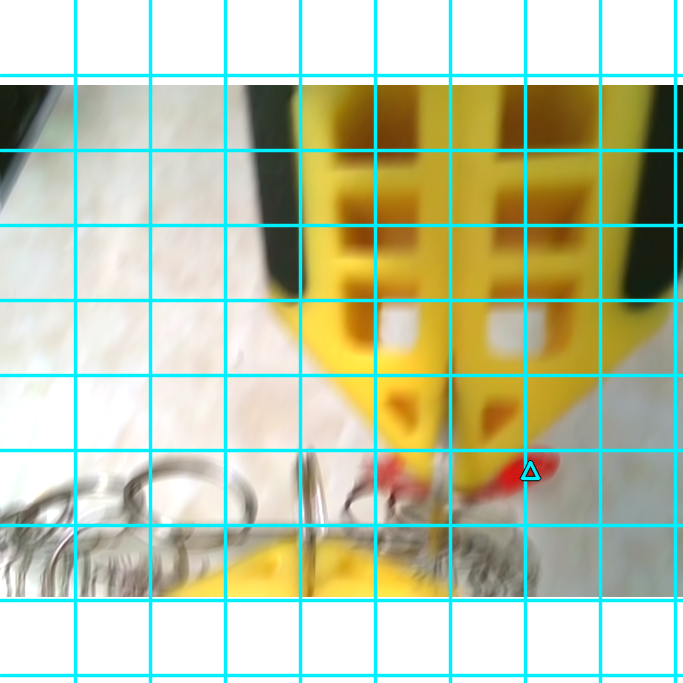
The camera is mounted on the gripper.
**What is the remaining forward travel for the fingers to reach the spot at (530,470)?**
Roughly 7.1 in ahead of the tips.

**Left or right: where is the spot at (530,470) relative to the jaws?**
Right for the spot at (530,470).

